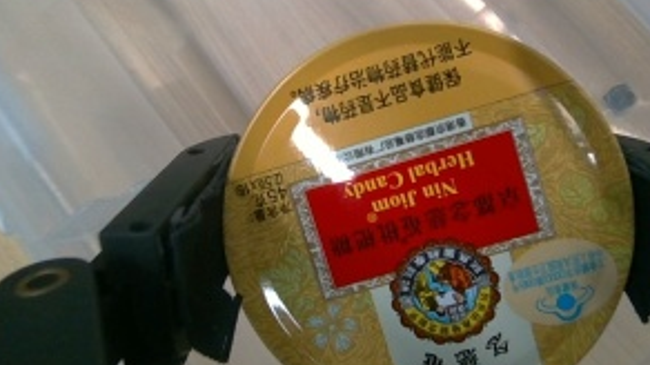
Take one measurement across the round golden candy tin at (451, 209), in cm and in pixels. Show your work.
True size ≈ 6.4 cm
Edges: (228, 209), (631, 209)
Size in the image = 631 - 228 = 403 px
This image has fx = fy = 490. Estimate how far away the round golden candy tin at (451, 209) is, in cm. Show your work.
Depth = focal length * true size / size in the image = 490 * 6.4 / 403 = 7.8 cm
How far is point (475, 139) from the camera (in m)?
0.08
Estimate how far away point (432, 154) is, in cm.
7.6
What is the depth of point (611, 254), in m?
0.08
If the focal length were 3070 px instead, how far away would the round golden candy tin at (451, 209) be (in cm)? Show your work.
Depth = focal length * true size / size in the image = 3070 * 6.4 / 403 = 48.8 cm
